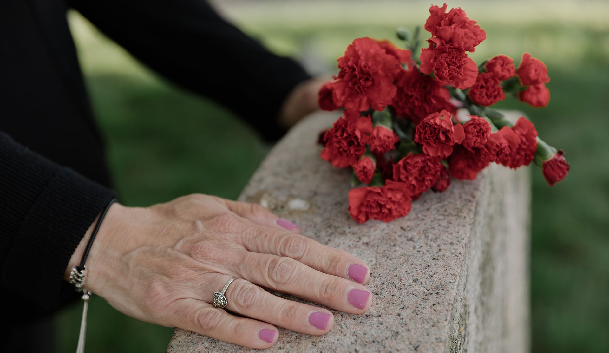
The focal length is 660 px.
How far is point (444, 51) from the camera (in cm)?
35.3
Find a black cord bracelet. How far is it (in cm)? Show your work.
Position in the image: (81, 266)
Endpoints: (76, 290), (113, 198)
Size in pixels = sqrt((113 - 76)^2 + (290 - 198)^2) = 99 px
Physical size ≈ 5.8 cm
Distance from the camera = focal length * physical size / size in pixels = 660 * 5.8 / 99 = 38.7 cm
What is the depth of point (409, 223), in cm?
40.6
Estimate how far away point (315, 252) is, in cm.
37.5
